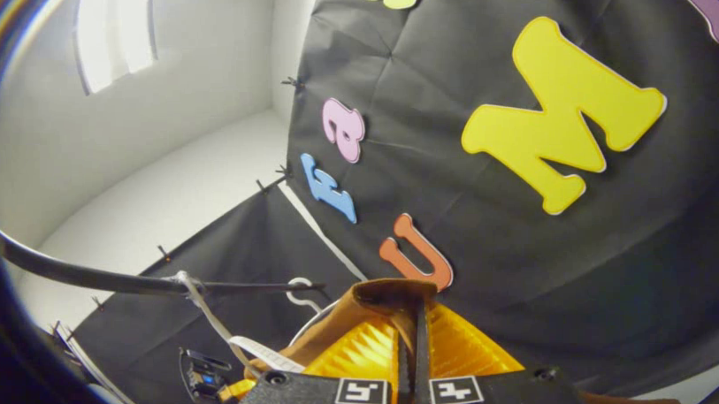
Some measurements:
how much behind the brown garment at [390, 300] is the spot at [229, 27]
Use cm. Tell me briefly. Something like 138.1 centimetres.
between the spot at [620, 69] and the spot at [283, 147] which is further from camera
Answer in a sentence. The spot at [283, 147] is the farther one.
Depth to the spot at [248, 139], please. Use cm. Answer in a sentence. That's 231.8 centimetres.
